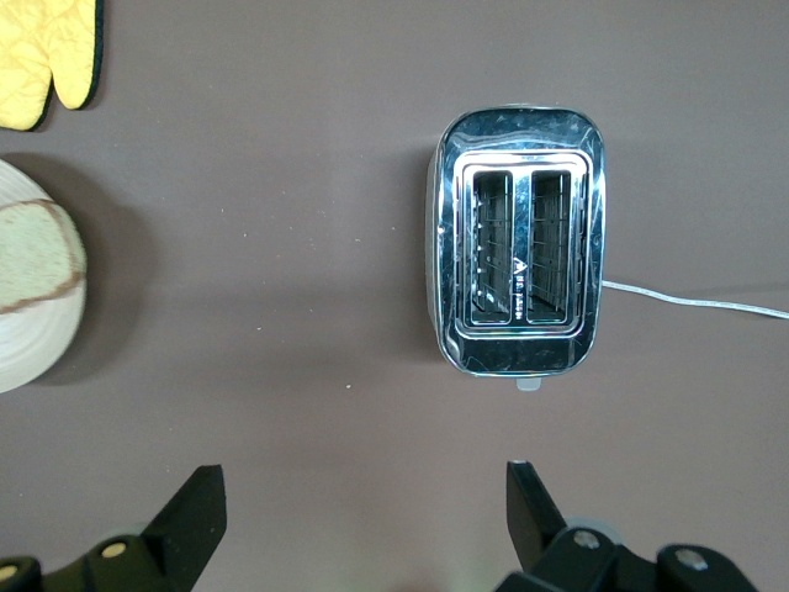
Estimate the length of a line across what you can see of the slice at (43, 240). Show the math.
Actual size ≈ 11.6 cm
Endpoints: (43, 200), (43, 299)
Apparent size = 299 - 200 = 99 px
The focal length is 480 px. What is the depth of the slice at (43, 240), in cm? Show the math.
Distance from the camera = focal length × actual size / apparent size = 480 × 11.6 / 99 = 56.2 cm
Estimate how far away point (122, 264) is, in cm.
61.8
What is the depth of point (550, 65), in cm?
57.6
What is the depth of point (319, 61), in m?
0.578
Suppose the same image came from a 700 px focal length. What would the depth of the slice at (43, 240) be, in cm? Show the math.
Distance from the camera = focal length × actual size / apparent size = 700 × 11.6 / 99 = 82.0 cm
